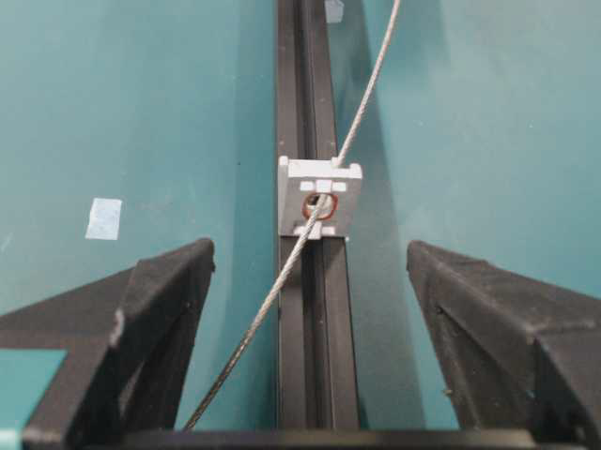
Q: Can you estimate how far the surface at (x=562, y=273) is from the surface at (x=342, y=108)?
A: I'd say 11.0 centimetres.
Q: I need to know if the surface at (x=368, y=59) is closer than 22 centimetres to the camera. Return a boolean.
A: False
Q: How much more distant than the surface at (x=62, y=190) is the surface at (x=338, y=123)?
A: Just about 3.5 centimetres.
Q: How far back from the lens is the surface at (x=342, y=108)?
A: That's 26.1 centimetres.
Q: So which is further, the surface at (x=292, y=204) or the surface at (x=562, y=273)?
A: The surface at (x=562, y=273) is more distant.
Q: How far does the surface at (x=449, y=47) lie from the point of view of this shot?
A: 29.3 centimetres or so.
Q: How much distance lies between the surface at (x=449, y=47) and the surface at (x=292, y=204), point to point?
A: About 17.2 centimetres, straight-line.
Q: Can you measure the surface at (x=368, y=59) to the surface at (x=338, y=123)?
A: approx 4.6 centimetres
